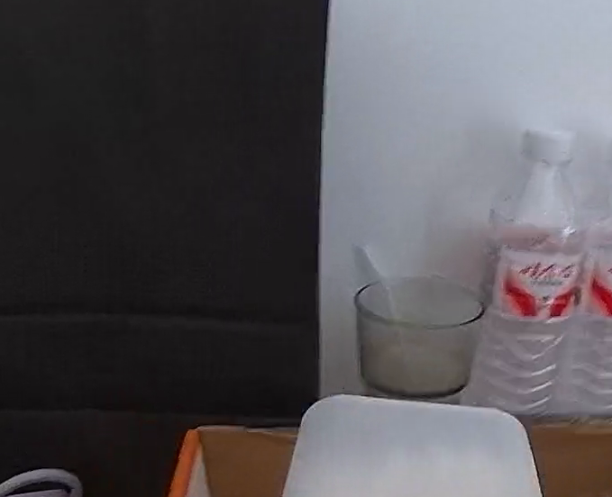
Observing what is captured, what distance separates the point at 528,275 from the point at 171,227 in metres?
0.23

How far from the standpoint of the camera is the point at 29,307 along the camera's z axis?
0.38m

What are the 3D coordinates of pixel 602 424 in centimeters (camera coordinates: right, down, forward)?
(17.7, 10.2, 36.6)

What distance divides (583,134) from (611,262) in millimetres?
92

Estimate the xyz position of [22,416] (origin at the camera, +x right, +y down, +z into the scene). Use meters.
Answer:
(-0.185, 0.098, 0.397)

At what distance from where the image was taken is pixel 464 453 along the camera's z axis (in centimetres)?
15.0

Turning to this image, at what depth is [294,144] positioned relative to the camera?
13.33 inches

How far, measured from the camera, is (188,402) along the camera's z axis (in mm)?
391

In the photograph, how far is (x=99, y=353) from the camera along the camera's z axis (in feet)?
1.26

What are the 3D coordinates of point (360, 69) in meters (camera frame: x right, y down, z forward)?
(0.033, -0.121, 0.441)

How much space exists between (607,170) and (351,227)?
182 mm

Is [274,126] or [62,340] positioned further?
[62,340]

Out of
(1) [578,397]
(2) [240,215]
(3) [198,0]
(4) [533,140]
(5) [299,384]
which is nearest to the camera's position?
(3) [198,0]

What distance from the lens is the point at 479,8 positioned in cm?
42.3

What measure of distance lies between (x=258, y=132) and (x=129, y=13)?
9.7 centimetres

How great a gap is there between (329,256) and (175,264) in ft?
0.49

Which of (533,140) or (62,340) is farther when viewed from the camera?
(533,140)

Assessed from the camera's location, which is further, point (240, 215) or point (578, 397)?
point (578, 397)

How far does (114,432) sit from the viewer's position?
0.40 meters

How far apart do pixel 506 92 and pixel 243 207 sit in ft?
0.68

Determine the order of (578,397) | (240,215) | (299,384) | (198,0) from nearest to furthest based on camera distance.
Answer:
(198,0) < (240,215) < (299,384) < (578,397)

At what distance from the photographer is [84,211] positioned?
36.1 cm

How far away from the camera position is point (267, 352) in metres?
0.38
